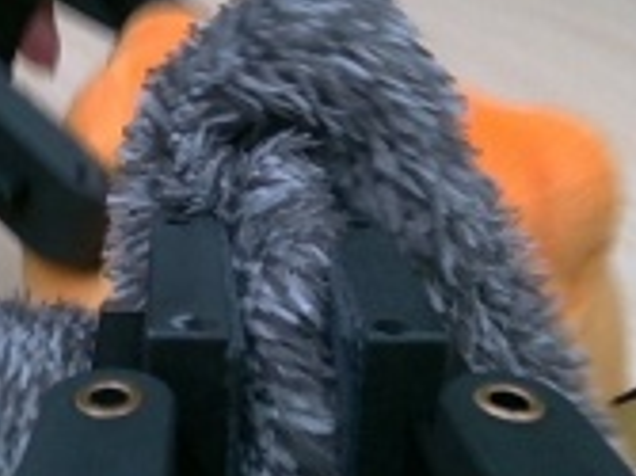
Query: Between point (74, 173) and point (356, 207), what's closest to the camera?
Result: point (356, 207)
Query: whether point (630, 24) is farther from the viewer than point (314, 222)
Result: yes
Query: What's the depth of point (382, 375) in this frame (mm)?
Result: 74 mm
Query: Report the point-to-point distance between point (630, 24) and point (314, 222). Give it in mm.
Result: 474 mm
Query: Taking depth into account, what's the distance between point (382, 375) and point (74, 173) (mm)?
Result: 81 mm
Query: Work out how far point (39, 85) is from the camera's viewpoint. Give it in mm.
Result: 414 mm
